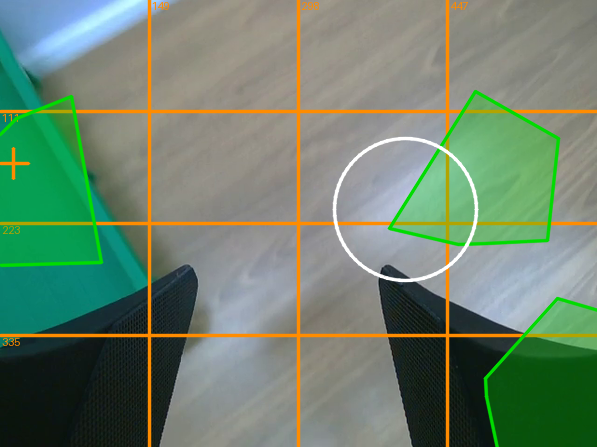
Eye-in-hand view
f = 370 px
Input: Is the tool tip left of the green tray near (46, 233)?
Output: no
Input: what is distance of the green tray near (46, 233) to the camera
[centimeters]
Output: Close to 34.9 cm.
